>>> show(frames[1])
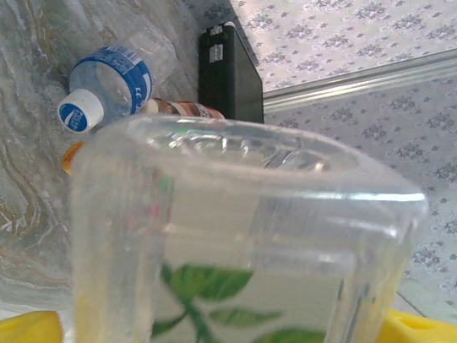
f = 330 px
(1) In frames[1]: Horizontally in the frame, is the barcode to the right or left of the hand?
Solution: Left.
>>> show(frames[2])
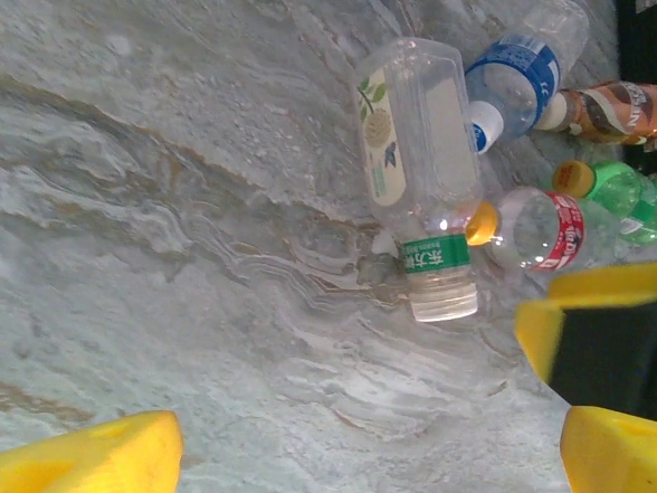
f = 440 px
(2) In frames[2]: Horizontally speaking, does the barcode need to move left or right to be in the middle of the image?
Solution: Left.
